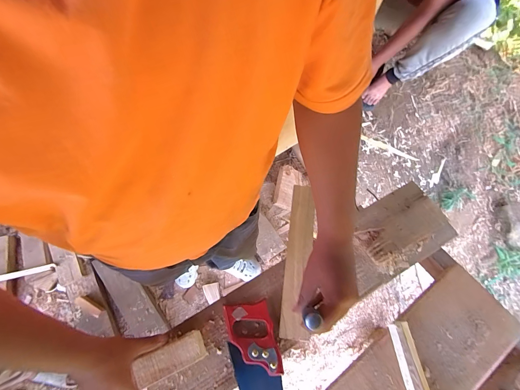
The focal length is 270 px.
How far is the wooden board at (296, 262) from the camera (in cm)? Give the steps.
Edge pixels: (299, 185), (294, 340)
True size ≈ 33.5 cm
Apparent size = √((299 - 294)² + (340 - 185)²) = 155 px
Distance = focal length × true size / apparent size = 270 × 33.5 / 155 = 58.4 cm
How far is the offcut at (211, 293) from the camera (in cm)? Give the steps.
Edge pixels: (207, 284), (212, 304)
True size ≈ 9.1 cm
Apparent size = √((212 - 207)² + (304 - 284)²) = 21 px
Distance = focal length × true size / apparent size = 270 × 9.1 / 21 = 117.0 cm
